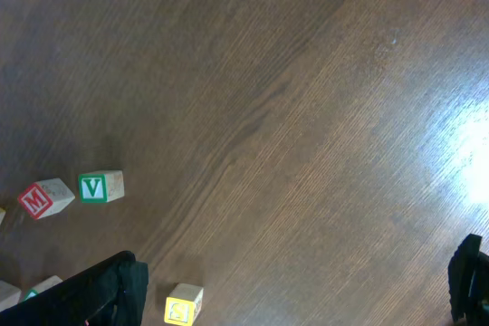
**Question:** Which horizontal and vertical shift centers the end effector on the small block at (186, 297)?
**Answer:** left 10.6cm, down 19.4cm

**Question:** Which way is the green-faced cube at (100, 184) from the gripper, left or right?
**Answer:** left

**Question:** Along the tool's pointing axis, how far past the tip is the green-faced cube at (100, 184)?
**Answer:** 19.3cm

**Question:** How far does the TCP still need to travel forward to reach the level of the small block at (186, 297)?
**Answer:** 15.5cm

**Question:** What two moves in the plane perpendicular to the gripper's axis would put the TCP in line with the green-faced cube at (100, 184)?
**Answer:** left 19.0cm, down 7.6cm

